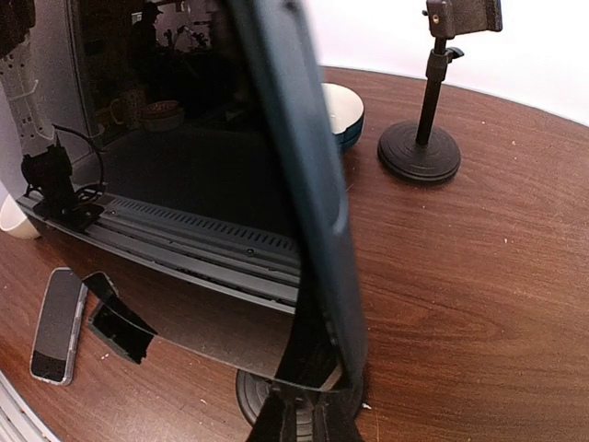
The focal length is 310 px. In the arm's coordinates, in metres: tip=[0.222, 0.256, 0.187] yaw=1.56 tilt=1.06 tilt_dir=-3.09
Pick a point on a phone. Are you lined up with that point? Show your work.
Phone: pixel (60, 318)
Where the gripper would land if it went straight down: (328, 406)
Error right in the image: about -0.316 m
Error up in the image: about 0.068 m
Image right, in the arm's axes = (cos(yaw), sin(yaw)) = (cos(1.56), sin(1.56)) = (0.011, 1.000)
Image up, in the arm's axes = (-sin(yaw), cos(yaw)) = (-1.000, 0.011)
Move = error right * image right + error up * image up = -0.316 * (0.011, 1.000) + 0.068 * (-1.000, 0.011) = (-0.071, -0.315) m
Goal = tip + move = (0.222, 0.256) + (-0.071, -0.315) = (0.151, -0.059) m
Distance to move = sqrt((-0.071)^2 + (-0.315)^2) = 0.323 m
Lined up (within 0.02 m)? 0.323 >= 0.02, so no
